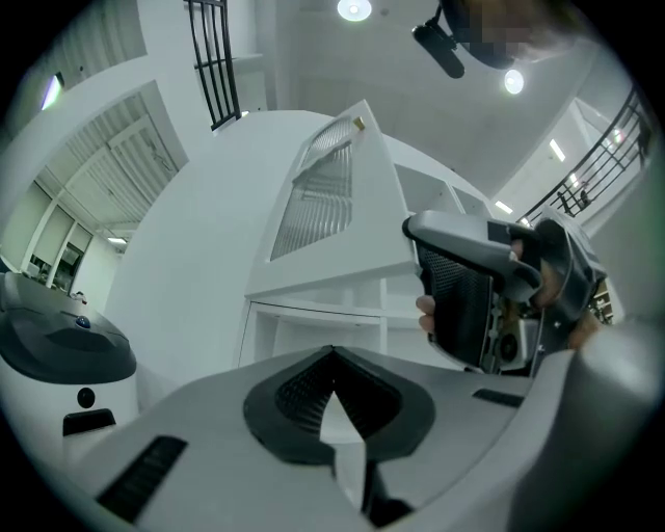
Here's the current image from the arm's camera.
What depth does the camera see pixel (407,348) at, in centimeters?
About 51.3 cm.
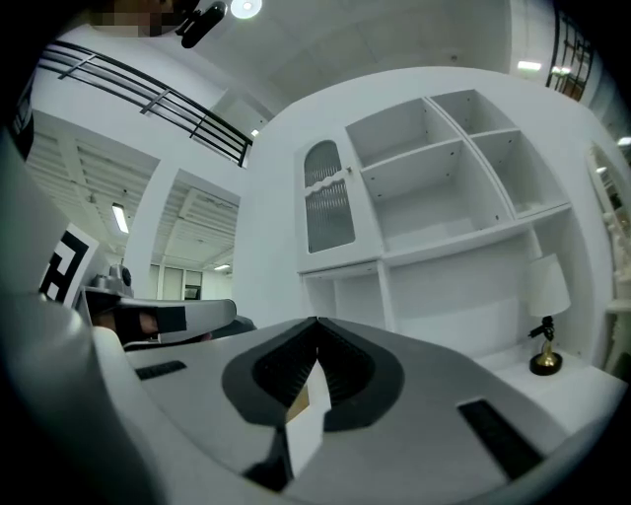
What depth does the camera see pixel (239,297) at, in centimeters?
About 125.0 cm.
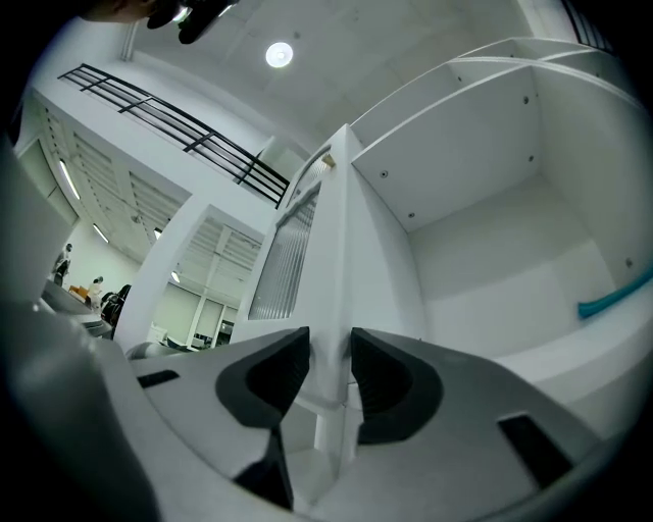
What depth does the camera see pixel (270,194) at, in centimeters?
About 238.9 cm.
